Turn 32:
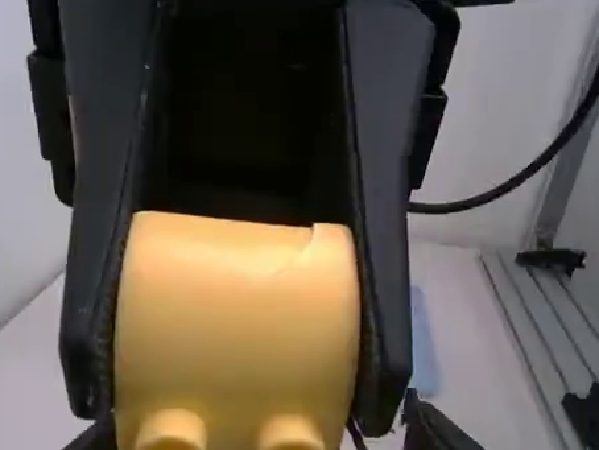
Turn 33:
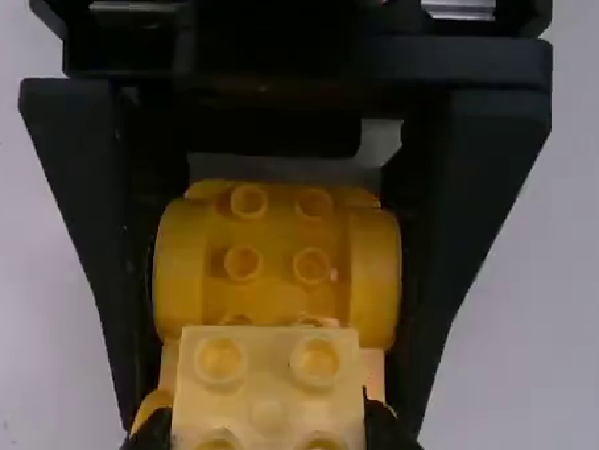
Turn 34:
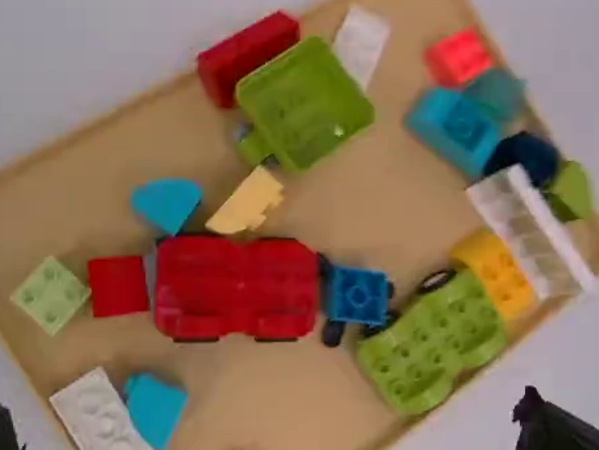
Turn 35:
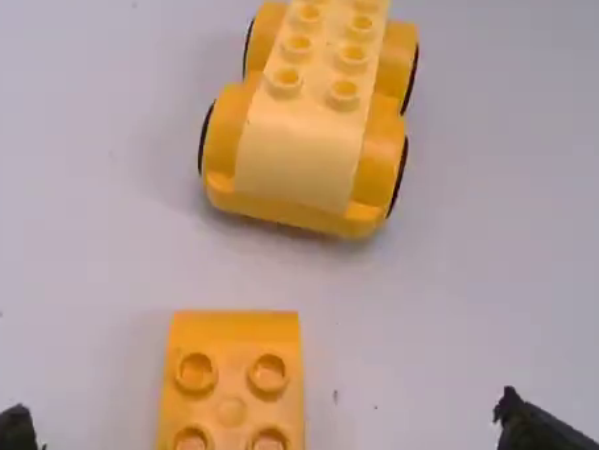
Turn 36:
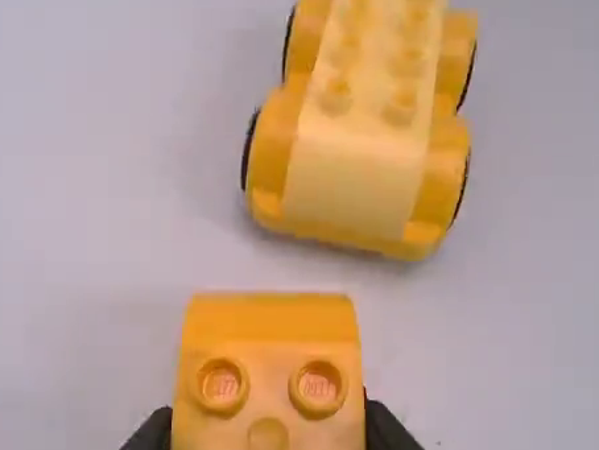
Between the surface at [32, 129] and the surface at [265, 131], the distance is 0.085m.
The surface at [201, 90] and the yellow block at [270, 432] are 0.124m apart.
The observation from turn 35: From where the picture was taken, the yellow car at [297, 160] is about 0.140m away.
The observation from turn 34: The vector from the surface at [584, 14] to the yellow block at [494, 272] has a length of 0.240m.
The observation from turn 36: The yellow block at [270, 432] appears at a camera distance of 0.084m.
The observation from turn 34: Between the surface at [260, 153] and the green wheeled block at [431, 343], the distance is 0.158m.
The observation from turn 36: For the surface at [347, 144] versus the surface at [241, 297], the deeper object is the surface at [347, 144].
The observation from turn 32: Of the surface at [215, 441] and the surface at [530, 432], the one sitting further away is the surface at [530, 432].
